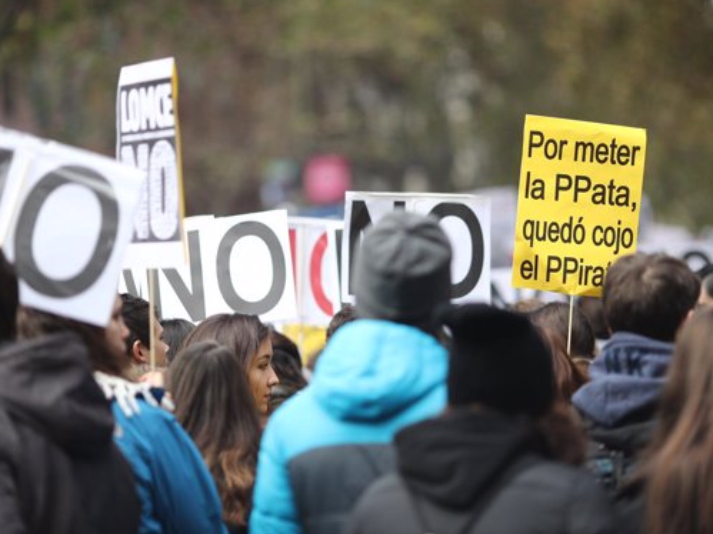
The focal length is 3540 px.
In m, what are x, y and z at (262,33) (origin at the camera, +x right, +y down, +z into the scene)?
(-1.52, -3.78, 57.22)

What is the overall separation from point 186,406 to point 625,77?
39.9 meters

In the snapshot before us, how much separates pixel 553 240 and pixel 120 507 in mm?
7531

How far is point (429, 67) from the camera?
3017 inches

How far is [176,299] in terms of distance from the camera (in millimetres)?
18503

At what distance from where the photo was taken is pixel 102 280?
9549mm

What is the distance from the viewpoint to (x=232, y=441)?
469 inches

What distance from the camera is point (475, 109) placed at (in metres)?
76.5

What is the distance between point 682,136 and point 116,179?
47.0 meters

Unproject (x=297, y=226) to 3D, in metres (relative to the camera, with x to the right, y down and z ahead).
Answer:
(-0.37, -0.26, 22.20)

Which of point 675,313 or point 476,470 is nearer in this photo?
point 476,470

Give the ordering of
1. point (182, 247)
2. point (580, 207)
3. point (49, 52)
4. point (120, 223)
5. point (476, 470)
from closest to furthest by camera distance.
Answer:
1. point (476, 470)
2. point (120, 223)
3. point (182, 247)
4. point (580, 207)
5. point (49, 52)

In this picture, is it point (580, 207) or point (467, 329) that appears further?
point (580, 207)

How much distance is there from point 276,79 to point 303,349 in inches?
2077

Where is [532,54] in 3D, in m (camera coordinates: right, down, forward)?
(3.51, -4.24, 70.68)

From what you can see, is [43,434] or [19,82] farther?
[19,82]

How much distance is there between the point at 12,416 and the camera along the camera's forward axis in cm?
857

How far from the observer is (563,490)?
803cm

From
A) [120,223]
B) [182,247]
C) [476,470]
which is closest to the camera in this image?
[476,470]

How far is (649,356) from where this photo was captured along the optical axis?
9.56 m

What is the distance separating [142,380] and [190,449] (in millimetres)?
1751

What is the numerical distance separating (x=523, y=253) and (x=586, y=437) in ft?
22.6

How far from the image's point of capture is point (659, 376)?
956 centimetres
